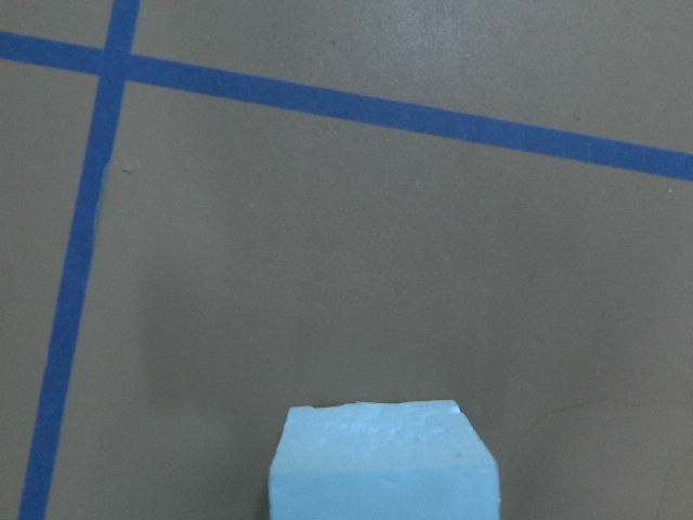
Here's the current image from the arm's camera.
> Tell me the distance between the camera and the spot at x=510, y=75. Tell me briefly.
Around 7.5 inches.
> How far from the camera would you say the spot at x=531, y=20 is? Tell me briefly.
7.5 inches.
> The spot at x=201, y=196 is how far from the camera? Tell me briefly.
Its depth is about 7.4 inches.
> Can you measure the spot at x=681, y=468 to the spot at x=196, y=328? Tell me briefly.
I'd say 7.7 inches.
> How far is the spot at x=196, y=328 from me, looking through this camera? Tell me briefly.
7.4 inches or so.
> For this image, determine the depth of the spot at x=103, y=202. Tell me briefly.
The camera is 7.4 inches from the spot at x=103, y=202.
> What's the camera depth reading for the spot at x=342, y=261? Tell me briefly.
It's about 7.5 inches away.
